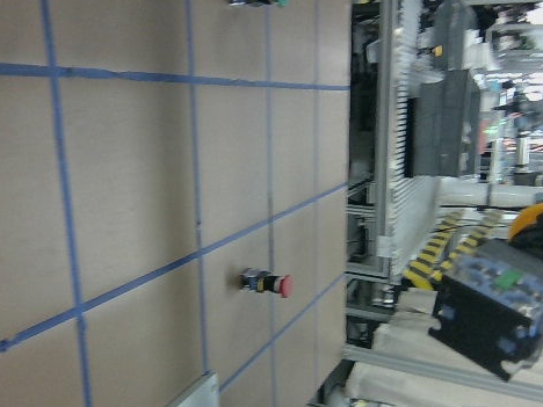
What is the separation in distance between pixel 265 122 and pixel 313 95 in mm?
234

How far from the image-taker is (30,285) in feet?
1.631

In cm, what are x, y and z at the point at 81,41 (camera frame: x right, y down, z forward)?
(-18.7, -16.0, 53.3)

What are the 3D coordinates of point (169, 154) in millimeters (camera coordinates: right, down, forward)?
(-129, -62, 684)

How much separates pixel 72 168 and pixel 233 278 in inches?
15.50

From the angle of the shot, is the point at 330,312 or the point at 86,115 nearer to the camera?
the point at 86,115

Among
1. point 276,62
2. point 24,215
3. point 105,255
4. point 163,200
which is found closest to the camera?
point 24,215

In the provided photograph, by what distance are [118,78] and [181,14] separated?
0.481ft

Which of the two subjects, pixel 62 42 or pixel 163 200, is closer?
pixel 62 42

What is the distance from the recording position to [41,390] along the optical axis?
1.695 feet

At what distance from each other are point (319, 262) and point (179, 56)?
69.0cm

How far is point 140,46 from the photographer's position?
615mm

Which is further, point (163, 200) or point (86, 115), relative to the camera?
point (163, 200)

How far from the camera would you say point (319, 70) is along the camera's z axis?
1137 mm

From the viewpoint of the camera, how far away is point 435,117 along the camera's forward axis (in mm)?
2171

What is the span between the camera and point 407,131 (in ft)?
7.157

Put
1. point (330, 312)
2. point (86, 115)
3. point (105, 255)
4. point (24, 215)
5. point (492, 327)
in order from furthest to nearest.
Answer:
point (330, 312) > point (105, 255) > point (86, 115) > point (24, 215) > point (492, 327)

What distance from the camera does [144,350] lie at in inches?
26.24

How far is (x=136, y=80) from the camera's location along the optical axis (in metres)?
0.613

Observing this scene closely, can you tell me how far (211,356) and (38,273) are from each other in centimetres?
38.4

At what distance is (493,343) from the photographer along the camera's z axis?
0.970 ft

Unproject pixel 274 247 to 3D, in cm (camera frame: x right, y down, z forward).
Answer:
(0.5, 8.3, 100.9)

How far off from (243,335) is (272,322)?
12.7cm
